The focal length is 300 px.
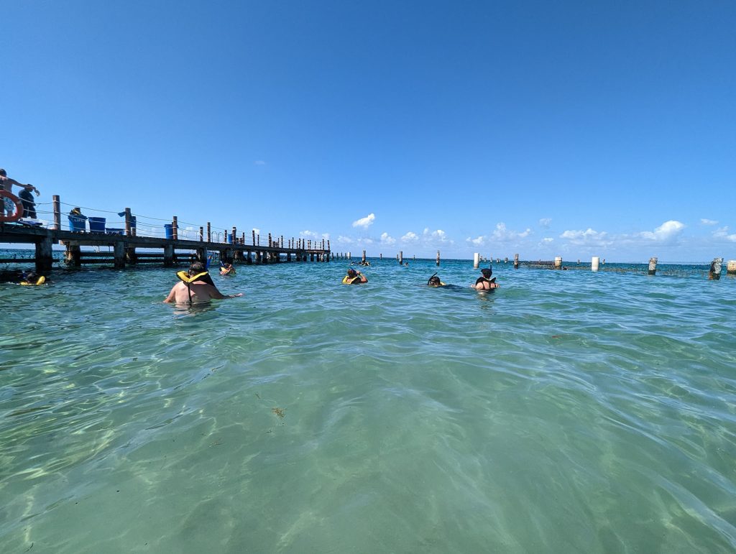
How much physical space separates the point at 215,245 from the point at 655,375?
2962cm

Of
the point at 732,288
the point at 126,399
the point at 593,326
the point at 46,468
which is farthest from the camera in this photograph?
the point at 732,288

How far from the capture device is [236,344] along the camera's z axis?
4.98m

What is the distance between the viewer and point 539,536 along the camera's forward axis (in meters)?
1.70

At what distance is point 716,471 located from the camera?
7.43 feet

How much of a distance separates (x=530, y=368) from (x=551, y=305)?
6306 mm

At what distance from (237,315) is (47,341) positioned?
10.2ft

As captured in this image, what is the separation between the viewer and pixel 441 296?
11.3m

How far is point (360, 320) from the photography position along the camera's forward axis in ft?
22.8

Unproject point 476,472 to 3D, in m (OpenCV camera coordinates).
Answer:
(0.80, 1.43, 2.18)

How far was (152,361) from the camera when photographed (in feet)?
13.8

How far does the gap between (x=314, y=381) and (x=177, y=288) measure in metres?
6.71

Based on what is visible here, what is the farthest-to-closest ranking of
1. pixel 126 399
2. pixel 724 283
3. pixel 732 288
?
pixel 724 283, pixel 732 288, pixel 126 399

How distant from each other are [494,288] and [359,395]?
1080 centimetres

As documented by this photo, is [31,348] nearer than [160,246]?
Yes

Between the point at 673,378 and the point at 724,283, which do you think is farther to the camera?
the point at 724,283

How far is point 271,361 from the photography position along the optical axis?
424 centimetres

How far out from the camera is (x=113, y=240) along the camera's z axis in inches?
703

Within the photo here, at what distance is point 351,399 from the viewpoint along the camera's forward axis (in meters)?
3.22

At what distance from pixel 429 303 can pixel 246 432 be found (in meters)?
7.60

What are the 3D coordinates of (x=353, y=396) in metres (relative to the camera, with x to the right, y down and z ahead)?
(-0.16, 1.32, 3.27)

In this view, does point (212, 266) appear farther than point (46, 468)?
Yes

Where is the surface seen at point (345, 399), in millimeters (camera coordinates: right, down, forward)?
(-245, 1327, 3213)
